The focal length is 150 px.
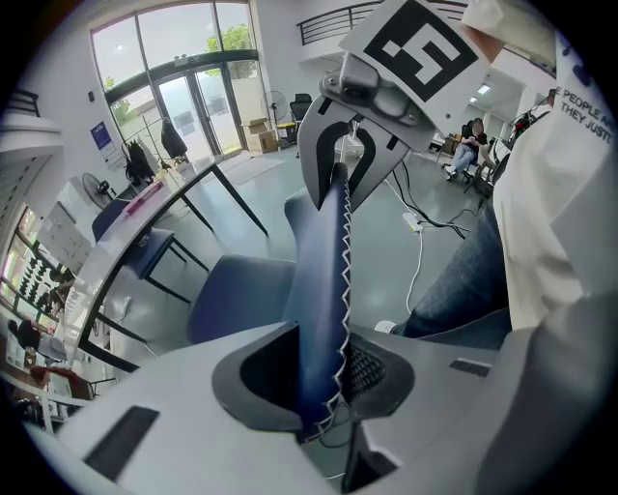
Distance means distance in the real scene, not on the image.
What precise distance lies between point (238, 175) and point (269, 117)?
2424mm

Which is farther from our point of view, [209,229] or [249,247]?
[209,229]

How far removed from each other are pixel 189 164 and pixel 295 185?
1271 mm

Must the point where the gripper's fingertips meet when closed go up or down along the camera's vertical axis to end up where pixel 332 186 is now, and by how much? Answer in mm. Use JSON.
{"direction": "up", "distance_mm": 124}

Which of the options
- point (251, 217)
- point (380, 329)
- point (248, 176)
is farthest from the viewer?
point (248, 176)

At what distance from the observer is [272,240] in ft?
3.946

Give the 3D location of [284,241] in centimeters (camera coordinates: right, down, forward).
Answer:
(-19.7, -8.5, 118.0)

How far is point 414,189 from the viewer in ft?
5.056

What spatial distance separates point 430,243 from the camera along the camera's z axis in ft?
3.280

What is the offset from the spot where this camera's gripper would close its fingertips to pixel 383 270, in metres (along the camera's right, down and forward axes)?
(0.501, 0.073, 0.812)

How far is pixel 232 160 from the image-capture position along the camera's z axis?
116.99 inches

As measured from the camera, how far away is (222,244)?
1252 mm

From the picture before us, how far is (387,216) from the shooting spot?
1.240 meters

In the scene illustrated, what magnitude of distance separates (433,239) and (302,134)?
1.394 m

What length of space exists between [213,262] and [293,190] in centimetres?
117.6

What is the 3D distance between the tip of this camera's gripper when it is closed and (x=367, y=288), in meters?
0.855

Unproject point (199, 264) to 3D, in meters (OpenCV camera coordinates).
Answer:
(-0.870, 0.102, 1.008)

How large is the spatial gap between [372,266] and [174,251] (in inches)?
65.63

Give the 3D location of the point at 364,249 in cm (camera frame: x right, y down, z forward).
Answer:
(41.4, -1.2, 104.2)

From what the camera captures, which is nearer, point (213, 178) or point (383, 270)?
point (383, 270)

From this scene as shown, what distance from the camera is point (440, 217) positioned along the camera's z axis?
119.1 centimetres

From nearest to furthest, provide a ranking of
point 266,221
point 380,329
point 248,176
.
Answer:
1. point 380,329
2. point 266,221
3. point 248,176

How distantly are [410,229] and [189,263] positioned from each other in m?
2.013

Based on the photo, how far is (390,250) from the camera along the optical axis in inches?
39.68

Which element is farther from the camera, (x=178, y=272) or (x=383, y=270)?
(x=178, y=272)

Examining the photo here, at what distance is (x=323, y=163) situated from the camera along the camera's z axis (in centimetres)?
14.0

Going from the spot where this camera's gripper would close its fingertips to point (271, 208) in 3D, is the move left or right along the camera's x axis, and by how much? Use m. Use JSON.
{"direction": "left", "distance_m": 0.399}
